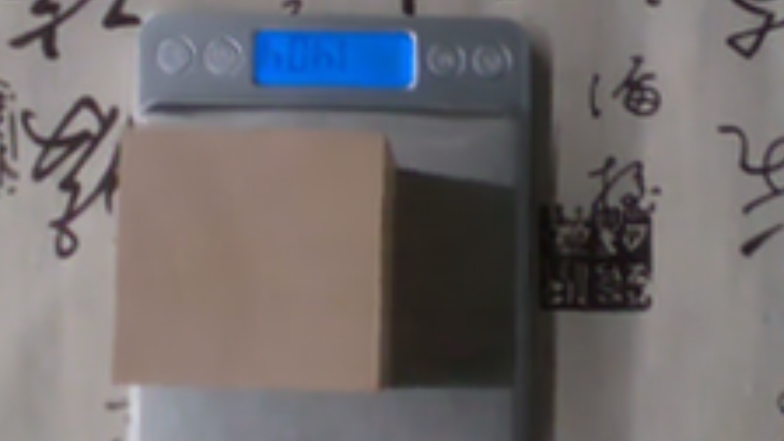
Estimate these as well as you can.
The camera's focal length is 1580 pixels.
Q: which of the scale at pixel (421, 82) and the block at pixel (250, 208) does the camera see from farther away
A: the scale
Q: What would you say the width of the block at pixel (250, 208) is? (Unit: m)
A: approximately 0.058 m
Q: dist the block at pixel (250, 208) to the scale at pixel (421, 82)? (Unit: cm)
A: approximately 8.1 cm
